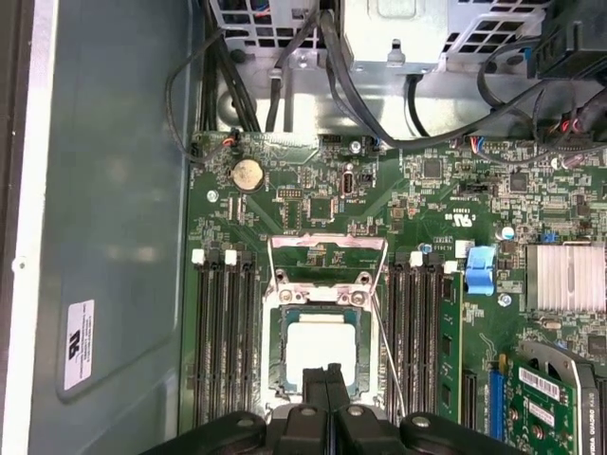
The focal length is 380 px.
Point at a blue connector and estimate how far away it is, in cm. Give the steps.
Pixel: (481, 268)
Opposite edges: (479, 294), (480, 245)
Size in pixels = sqrt((480 - 479)^2 + (294 - 245)^2) = 49 px
True size: about 3.1 cm
Depth = focal length * true size / size in pixels = 380 * 3.1 / 49 = 24.0 cm
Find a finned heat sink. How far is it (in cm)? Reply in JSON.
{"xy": [568, 277], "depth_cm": 23.7}
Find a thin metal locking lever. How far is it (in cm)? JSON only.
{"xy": [389, 355], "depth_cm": 23.5}
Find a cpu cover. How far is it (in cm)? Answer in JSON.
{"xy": [365, 297], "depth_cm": 24.1}
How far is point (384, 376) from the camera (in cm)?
24.2
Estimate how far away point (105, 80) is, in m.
0.15
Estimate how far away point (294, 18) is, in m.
0.23
